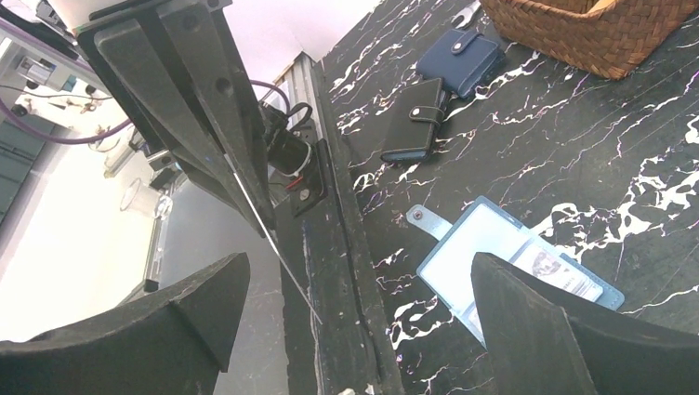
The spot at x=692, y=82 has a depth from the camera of 31.7cm.
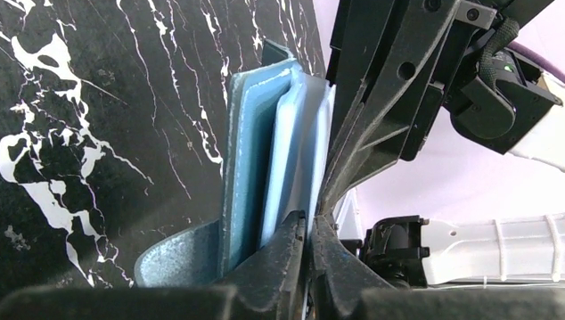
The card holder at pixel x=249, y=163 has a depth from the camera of 10.8cm.
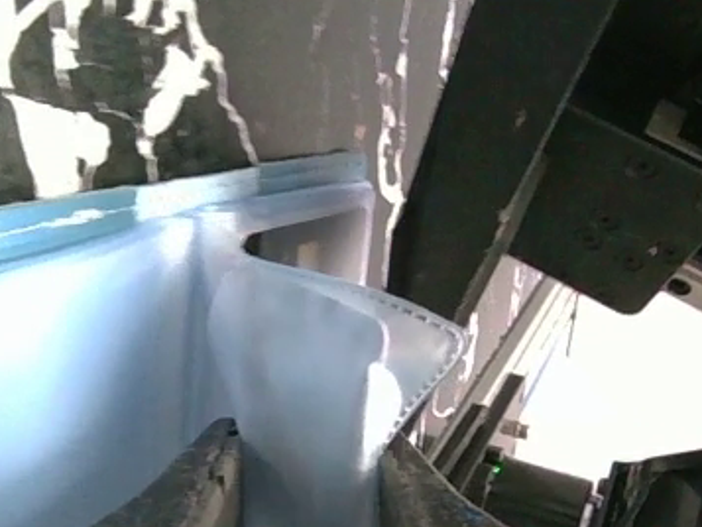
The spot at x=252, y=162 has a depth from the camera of 18.0cm.
